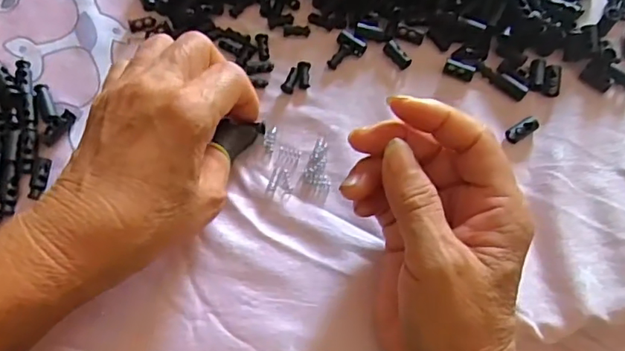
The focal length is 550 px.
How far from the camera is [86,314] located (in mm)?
296

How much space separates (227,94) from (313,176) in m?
0.073

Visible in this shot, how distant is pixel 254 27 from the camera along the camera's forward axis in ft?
1.145

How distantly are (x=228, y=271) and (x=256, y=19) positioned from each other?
16.2 centimetres

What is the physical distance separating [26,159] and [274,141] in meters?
0.144

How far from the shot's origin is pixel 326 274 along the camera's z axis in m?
0.298

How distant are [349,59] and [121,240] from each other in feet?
0.589

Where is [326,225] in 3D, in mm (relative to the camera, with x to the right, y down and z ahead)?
(8, 28, 305)

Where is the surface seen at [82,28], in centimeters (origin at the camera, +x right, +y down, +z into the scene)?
(-14.8, -9.5, 35.2)

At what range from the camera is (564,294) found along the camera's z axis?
29.1cm

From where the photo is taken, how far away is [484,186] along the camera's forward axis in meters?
0.250

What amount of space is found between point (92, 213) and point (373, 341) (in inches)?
6.10

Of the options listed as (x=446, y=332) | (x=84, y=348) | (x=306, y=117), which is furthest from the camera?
(x=306, y=117)

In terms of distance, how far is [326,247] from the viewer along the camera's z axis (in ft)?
0.987

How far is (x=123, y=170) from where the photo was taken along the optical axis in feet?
0.798

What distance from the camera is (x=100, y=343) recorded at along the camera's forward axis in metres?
0.292

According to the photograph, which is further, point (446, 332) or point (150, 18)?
point (150, 18)

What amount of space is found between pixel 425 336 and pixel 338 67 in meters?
0.176

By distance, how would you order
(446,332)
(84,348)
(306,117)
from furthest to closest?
(306,117), (84,348), (446,332)

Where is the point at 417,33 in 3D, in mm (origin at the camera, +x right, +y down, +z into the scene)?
(66, -89, 343)

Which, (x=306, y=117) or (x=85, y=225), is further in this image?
(x=306, y=117)

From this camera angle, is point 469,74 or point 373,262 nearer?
point 373,262

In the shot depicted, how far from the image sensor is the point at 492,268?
0.768 feet
